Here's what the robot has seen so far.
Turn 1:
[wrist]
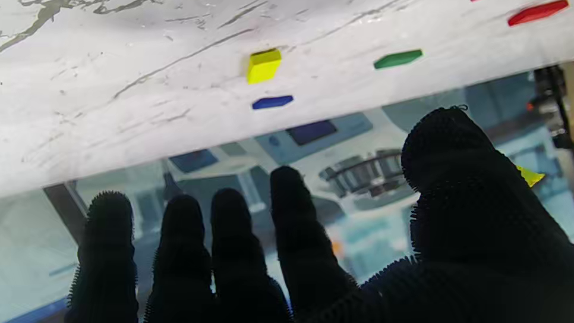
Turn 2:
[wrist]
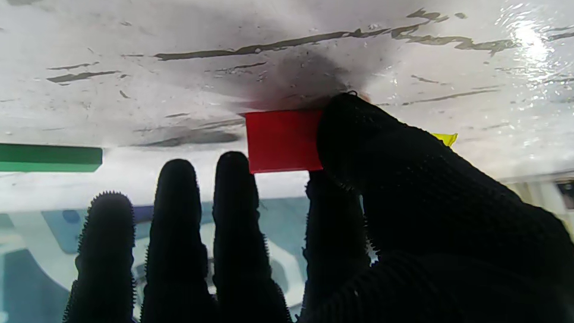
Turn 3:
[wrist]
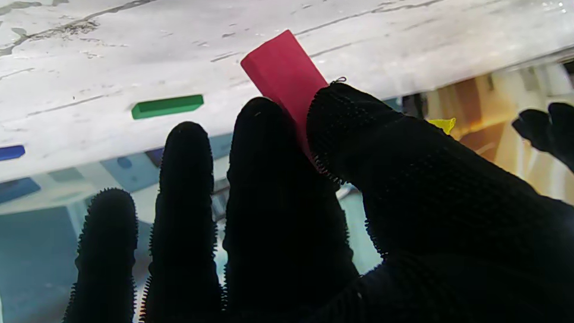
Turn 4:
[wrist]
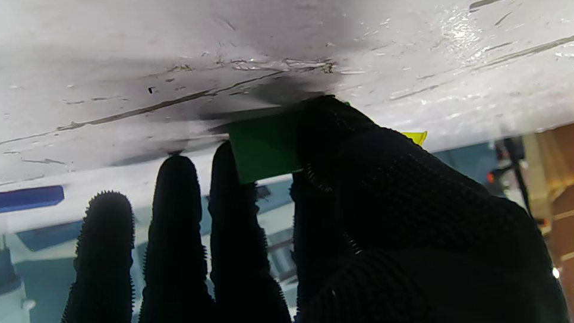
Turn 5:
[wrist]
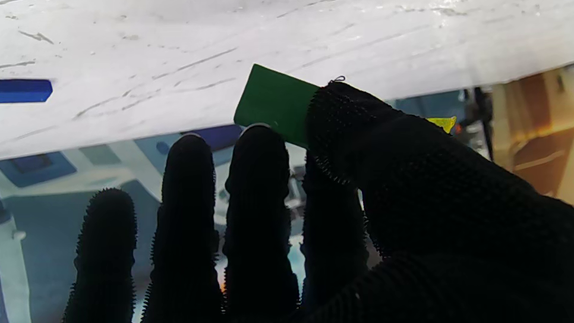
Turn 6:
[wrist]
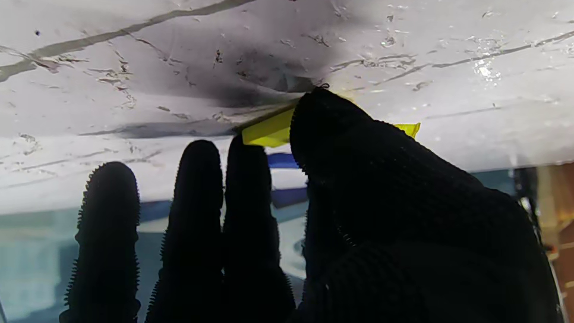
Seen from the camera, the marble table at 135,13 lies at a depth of 5cm.
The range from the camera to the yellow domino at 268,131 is 10cm.
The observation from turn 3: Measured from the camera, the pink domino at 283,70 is 10cm away.
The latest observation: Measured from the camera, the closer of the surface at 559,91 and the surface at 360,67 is the surface at 360,67.
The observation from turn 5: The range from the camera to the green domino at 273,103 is 10cm.
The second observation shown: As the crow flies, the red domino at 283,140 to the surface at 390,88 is 4cm.
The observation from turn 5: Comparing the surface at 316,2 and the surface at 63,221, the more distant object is the surface at 63,221.
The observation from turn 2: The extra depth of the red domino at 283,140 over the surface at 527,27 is 3cm.
